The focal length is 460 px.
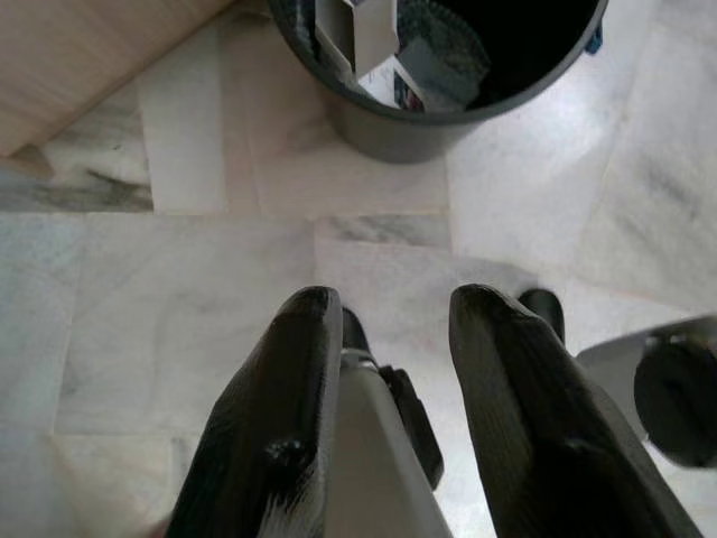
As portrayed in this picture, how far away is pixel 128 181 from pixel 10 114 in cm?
16.3

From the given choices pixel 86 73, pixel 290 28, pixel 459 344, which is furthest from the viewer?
pixel 86 73

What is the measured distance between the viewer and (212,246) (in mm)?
647

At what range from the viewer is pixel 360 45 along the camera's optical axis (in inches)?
15.45

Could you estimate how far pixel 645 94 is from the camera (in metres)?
0.652

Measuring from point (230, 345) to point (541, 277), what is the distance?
0.454m

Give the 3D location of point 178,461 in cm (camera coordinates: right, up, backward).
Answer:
(-26.6, -27.8, -65.4)

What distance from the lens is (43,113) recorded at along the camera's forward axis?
1.755 ft

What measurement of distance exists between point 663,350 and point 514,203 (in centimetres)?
34.9

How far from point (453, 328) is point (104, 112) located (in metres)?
0.707

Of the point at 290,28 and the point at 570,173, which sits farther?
the point at 570,173

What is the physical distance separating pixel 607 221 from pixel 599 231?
1.9 cm

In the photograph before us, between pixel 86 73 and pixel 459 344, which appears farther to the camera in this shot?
pixel 86 73

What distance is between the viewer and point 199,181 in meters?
0.646

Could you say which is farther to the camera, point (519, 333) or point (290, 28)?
point (290, 28)

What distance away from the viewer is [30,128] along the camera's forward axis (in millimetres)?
545

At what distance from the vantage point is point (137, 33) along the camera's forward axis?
0.513m

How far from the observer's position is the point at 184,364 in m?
0.650

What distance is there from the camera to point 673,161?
65.4cm

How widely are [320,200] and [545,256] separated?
1.076ft

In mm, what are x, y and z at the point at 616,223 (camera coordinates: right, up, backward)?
(366, 66, -650)

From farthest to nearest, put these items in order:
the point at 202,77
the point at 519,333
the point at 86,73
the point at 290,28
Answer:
the point at 202,77
the point at 86,73
the point at 290,28
the point at 519,333

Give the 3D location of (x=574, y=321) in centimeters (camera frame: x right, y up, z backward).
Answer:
(30.3, -7.4, -64.8)
